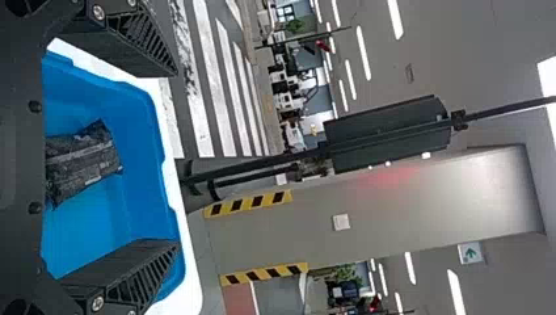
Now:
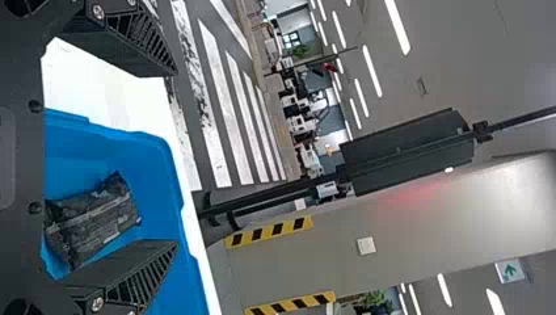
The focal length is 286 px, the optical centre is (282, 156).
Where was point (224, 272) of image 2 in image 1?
[202, 239]
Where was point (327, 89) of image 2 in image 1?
[317, 69]
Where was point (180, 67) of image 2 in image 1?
[166, 30]
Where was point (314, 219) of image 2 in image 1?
[293, 194]
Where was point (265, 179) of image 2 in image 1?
[248, 152]
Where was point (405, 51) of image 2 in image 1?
[398, 35]
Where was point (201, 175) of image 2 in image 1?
[183, 143]
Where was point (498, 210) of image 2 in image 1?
[466, 196]
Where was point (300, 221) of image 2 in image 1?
[280, 194]
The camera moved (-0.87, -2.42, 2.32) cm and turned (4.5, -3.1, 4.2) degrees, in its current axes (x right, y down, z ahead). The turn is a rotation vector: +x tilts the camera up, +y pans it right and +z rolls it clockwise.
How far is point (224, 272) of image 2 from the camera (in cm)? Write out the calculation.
Match in image 1: (202, 239)
Lens distortion: small
Corrected for the turn = (202, 239) rotated by (-4.5, 3.1, -4.2) degrees = (224, 268)
Parallax in y = 268 - 272 = -4 px, too small to triangulate
Estimated depth ≈ 234.1 cm
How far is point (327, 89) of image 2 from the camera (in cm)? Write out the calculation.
Match in image 1: (317, 69)
Lens distortion: small
Corrected for the turn = (317, 69) rotated by (-4.5, 3.1, -4.2) degrees = (326, 90)
Parallax in x = 326 - 327 = -1 px, too small to triangulate
Estimated depth ≈ 865.2 cm
